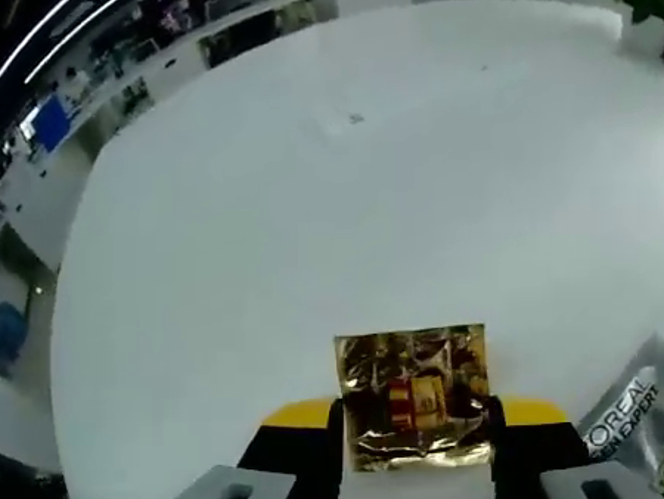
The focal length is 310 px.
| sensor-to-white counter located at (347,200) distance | 9.4 inches |
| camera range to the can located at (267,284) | not in this picture |
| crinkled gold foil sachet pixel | (413,397) |
